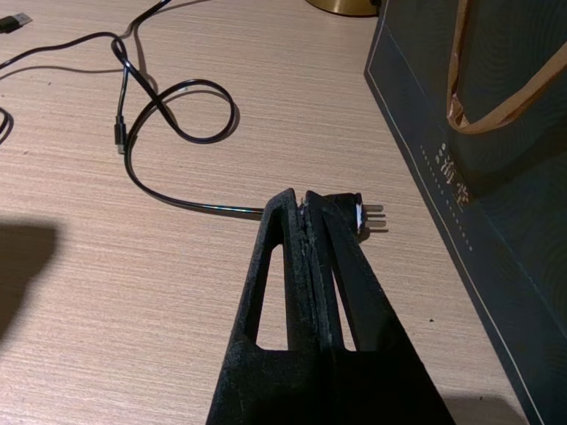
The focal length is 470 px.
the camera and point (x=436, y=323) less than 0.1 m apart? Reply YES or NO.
NO.
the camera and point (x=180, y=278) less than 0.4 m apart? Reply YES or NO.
YES.
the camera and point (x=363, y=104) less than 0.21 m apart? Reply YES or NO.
NO.
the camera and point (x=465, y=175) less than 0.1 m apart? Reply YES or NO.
NO.
